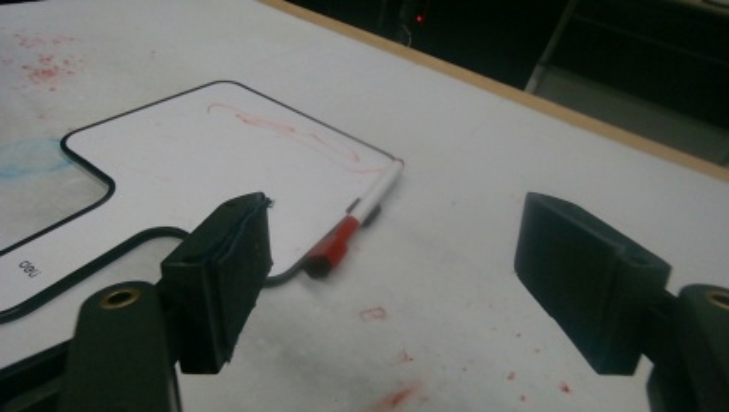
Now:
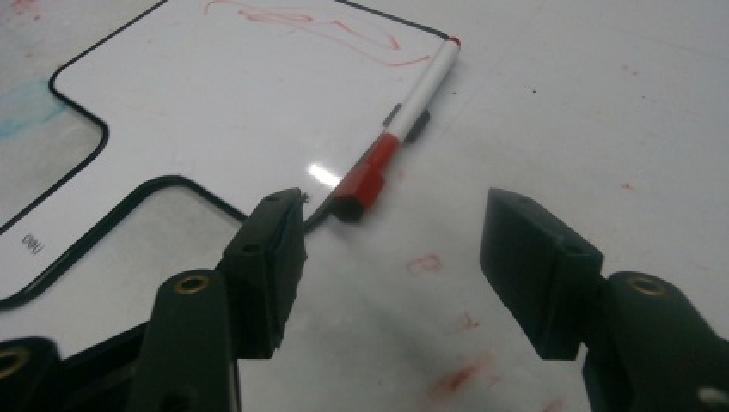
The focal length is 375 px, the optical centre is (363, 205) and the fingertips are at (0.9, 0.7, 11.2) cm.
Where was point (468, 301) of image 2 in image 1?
[406, 342]
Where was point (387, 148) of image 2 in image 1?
[350, 226]
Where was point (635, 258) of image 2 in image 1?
[519, 321]
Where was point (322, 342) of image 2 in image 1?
[290, 367]
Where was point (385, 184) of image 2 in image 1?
[347, 252]
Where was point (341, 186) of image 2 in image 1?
[314, 249]
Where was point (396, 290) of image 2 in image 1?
[351, 331]
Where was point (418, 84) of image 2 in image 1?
[373, 186]
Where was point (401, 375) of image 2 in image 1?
[353, 394]
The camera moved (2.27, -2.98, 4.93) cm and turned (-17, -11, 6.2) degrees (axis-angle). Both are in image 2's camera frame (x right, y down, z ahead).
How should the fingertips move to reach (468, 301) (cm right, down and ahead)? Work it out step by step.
Match in image 1: (406, 342)
Lens distortion: small
Without the rotation = (406, 342) rotated by (17, 11, -6.2) degrees = (486, 219)
Disparity in y = 219 - 301 = -82 px
Pixels from centre = 219 - 205 = 14 px
Depth = (focal length * move down - pixels from centre * move ahead) / disparity = (375 * (-2.98) - 14 * 4.93) / (-82) = (-1117.5 - 69.02) / (-82) = -1186.52 / (-82) = 14.5 cm
Right of the camera = (x - centre x) * depth / focal length = (468 - 363) * 14.5 / 375 = 4.1 cm
Down from the camera = (y - centre y) * depth / focal length = (301 - 205) * 14.5 / 375 = 3.7 cm
Offset = (right, down, depth) - fingertips = (4.1, 3.7, 14.5) - (0.9, 0.7, 11.2) = (3.2, 3.0, 3.3) cm
Between the fingers? no
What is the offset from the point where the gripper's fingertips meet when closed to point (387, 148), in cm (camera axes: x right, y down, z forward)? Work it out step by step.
Match in image 1: (350, 226)
Lens distortion: small
Without the rotation = (350, 226) rotated by (17, 11, -6.2) degrees = (420, 110)
Disparity in y = 110 - 148 = -38 px
Pixels from centre = 110 - 205 = -95 px
Depth = (focal length * move down - pixels from centre * move ahead) / disparity = (375 * (-2.98) - (-95) * 4.93) / (-38) = (-1117.5 - (-468.35)) / (-38) = -649.15 / (-38) = 17.1 cm
Right of the camera = (x - centre x) * depth / focal length = (387 - 363) * 17.1 / 375 = 1.1 cm
Down from the camera = (y - centre y) * depth / focal length = (148 - 205) * 17.1 / 375 = -2.6 cm
Offset = (right, down, depth) - fingertips = (1.1, -2.6, 17.1) - (0.9, 0.7, 11.2) = (0.2, -3.3, 5.9) cm
Between the fingers? no
